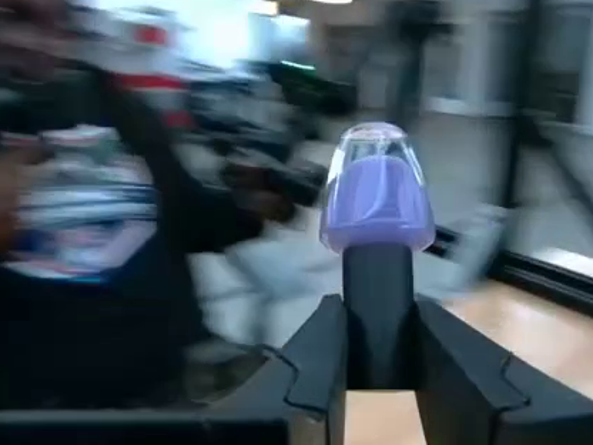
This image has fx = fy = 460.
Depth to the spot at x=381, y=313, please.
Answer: 3.7 in.
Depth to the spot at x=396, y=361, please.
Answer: 3.5 in.
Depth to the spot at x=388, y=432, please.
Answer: 15.0 in.
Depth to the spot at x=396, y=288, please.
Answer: 3.8 in.
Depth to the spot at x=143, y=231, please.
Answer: 19.7 in.
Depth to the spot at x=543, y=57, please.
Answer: 21.0 in.
